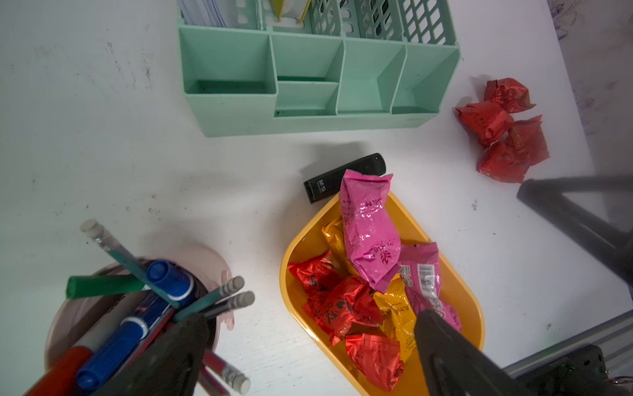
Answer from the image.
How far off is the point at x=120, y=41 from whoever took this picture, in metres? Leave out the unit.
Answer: 0.269
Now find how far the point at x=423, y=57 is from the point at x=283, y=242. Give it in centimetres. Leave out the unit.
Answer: 29.2
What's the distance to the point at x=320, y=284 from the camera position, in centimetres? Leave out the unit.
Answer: 25.5
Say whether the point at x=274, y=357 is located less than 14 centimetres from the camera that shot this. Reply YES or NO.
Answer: NO
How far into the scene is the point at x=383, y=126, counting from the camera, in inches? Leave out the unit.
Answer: 13.2
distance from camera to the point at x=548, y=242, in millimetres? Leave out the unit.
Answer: 406
